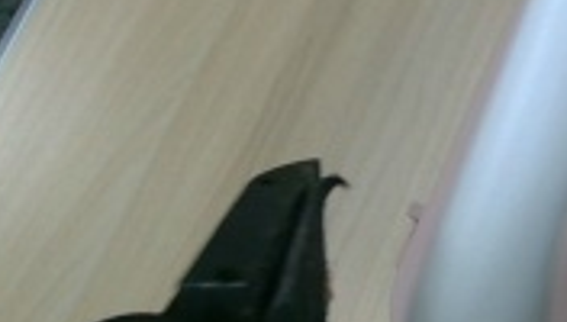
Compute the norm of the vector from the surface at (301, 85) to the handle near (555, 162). 28 centimeters.
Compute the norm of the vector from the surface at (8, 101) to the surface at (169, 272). 15 centimeters.
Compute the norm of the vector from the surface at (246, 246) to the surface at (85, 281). 33 centimeters.
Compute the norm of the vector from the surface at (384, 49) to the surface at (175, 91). 12 centimeters.
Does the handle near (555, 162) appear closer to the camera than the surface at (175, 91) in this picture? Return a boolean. True
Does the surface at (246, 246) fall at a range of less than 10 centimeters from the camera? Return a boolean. True
